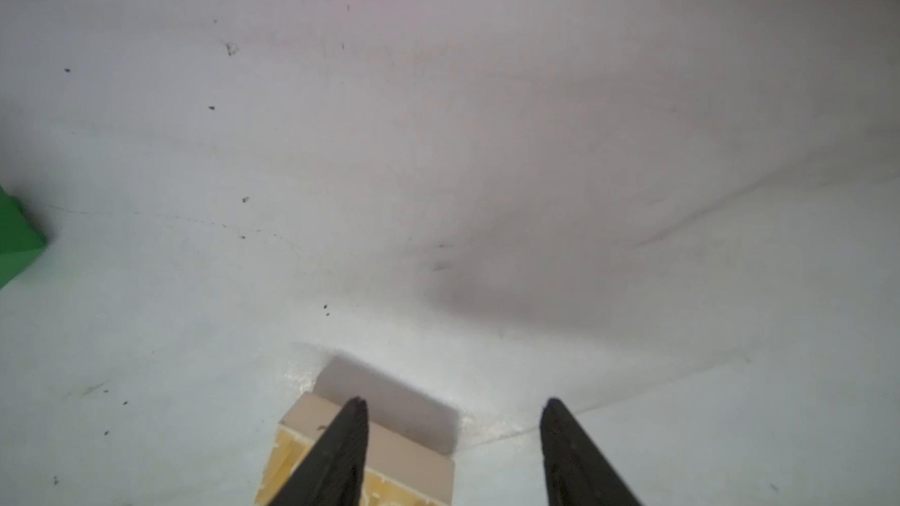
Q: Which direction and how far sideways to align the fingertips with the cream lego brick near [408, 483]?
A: Left 1.6 centimetres.
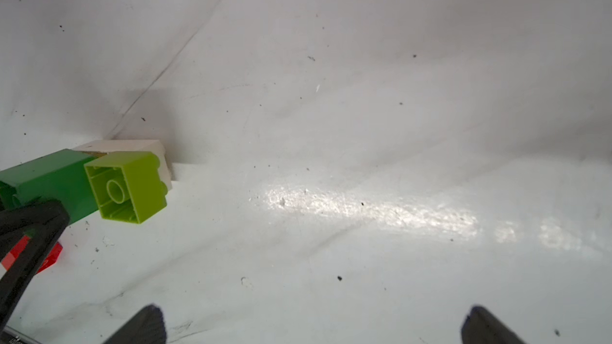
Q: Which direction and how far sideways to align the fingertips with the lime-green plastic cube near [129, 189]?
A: Left 9.4 centimetres.
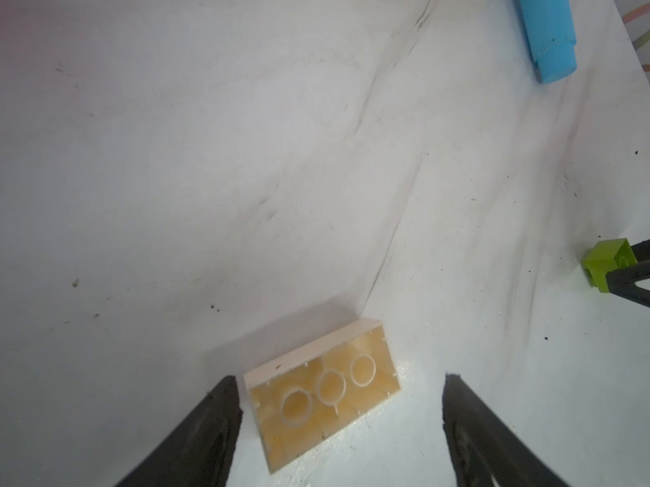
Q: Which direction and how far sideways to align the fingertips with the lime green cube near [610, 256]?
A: Right 21.9 centimetres.
